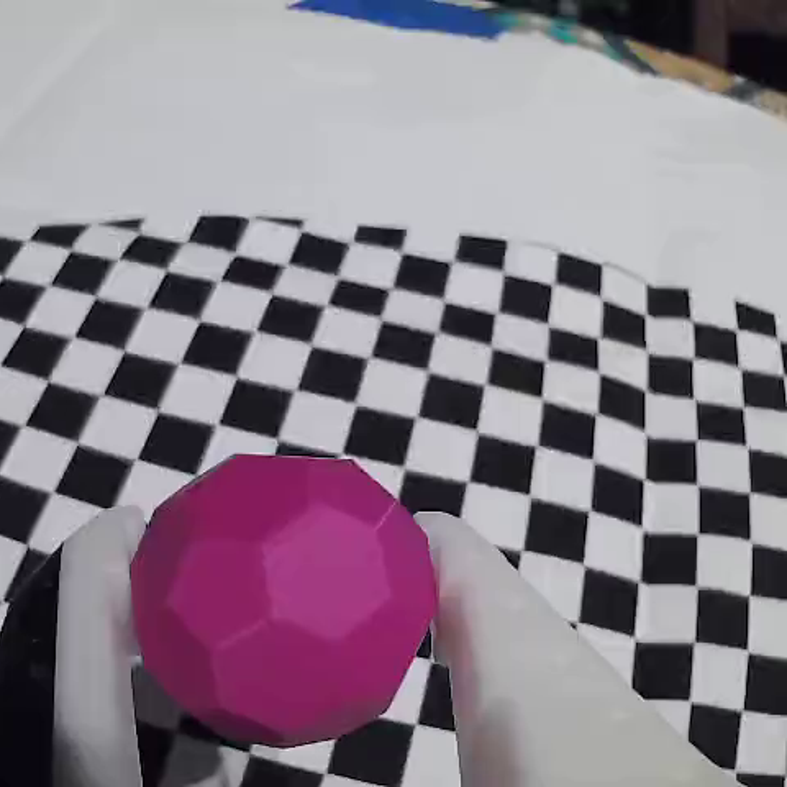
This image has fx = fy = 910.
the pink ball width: 3.5 cm
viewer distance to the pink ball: 9.0 cm
